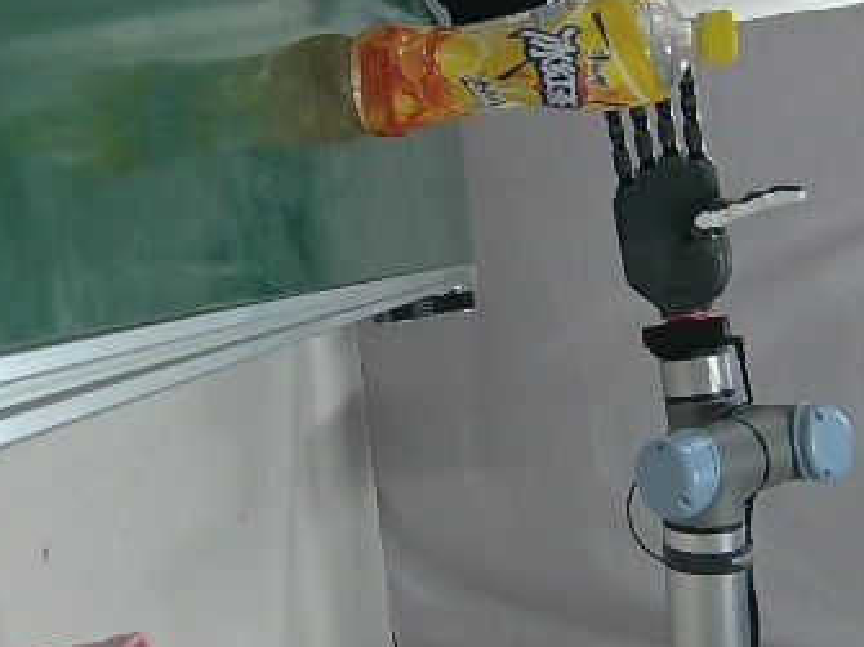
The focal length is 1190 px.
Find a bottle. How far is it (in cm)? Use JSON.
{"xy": [607, 50], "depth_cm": 68.3}
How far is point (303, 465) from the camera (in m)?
1.26
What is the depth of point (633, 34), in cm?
68.2
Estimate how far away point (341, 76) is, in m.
0.65
